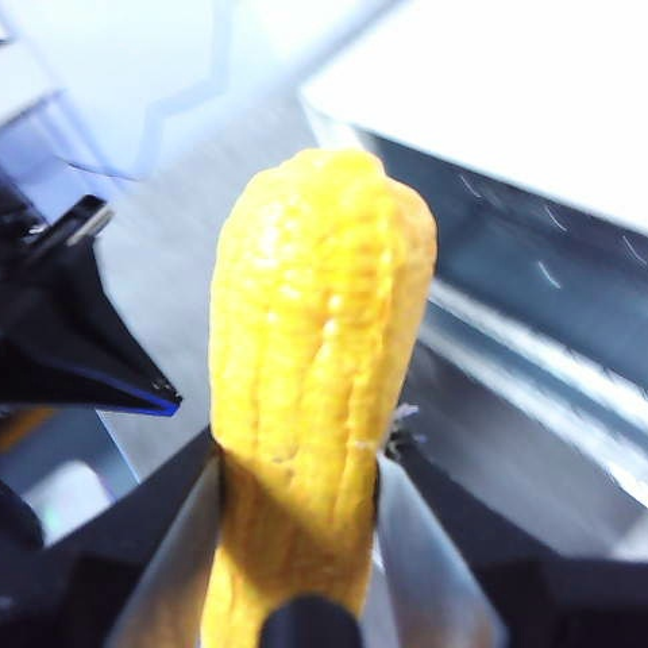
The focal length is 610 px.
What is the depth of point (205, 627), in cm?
12.3
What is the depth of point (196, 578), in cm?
10.2
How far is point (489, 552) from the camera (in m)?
0.08
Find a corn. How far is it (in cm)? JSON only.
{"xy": [315, 365], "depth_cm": 10.0}
